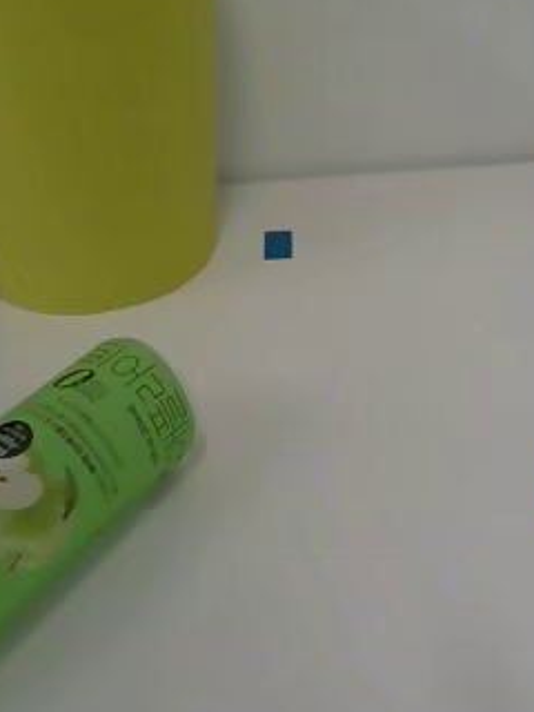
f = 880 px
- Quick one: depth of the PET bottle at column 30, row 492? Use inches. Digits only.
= 13.1
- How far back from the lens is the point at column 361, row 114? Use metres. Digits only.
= 0.638
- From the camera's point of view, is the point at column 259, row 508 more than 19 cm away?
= Yes.
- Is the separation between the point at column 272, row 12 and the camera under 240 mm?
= No.
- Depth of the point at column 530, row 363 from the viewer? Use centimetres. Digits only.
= 46.5
